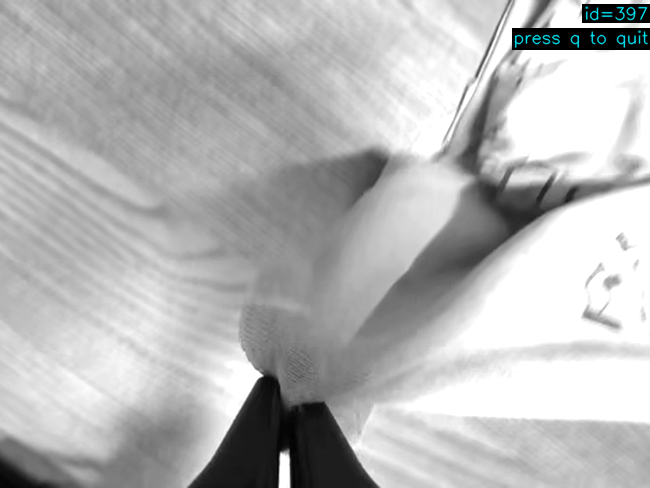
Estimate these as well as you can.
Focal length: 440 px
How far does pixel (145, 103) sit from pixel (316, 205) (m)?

0.101 m

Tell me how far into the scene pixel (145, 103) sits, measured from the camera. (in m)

0.216 m

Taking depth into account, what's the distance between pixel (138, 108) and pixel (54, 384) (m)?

0.171 m

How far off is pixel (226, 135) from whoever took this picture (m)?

0.221 m

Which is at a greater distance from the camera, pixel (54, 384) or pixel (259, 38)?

Pixel (54, 384)

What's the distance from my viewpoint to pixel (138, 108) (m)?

0.217 m

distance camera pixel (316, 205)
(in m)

0.230 m

